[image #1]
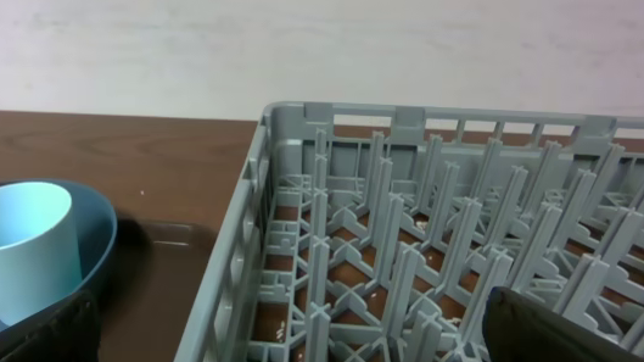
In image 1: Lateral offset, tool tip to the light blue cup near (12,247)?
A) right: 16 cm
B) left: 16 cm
B
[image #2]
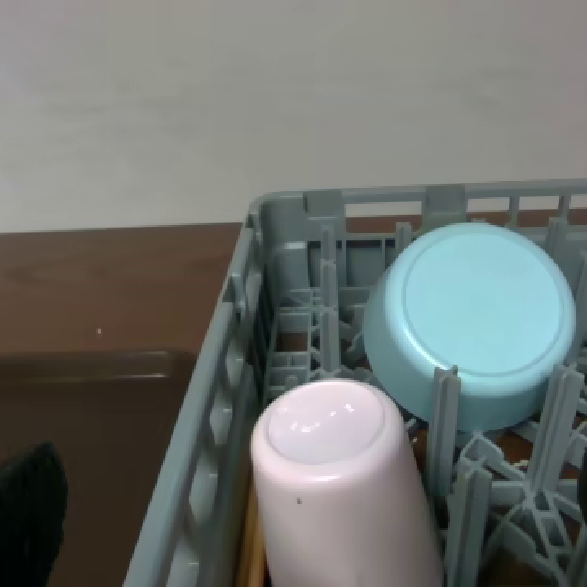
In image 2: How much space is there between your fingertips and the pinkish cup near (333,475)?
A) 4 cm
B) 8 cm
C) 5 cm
B
